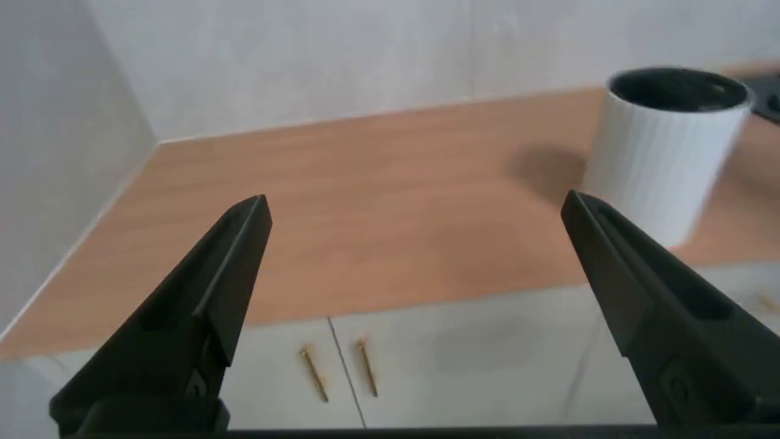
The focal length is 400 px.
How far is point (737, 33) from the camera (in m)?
0.94
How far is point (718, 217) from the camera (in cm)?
56.9
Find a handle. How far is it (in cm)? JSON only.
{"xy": [307, 349], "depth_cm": 56.6}
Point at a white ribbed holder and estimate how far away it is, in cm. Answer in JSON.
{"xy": [662, 150], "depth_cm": 44.2}
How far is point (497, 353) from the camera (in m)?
0.64
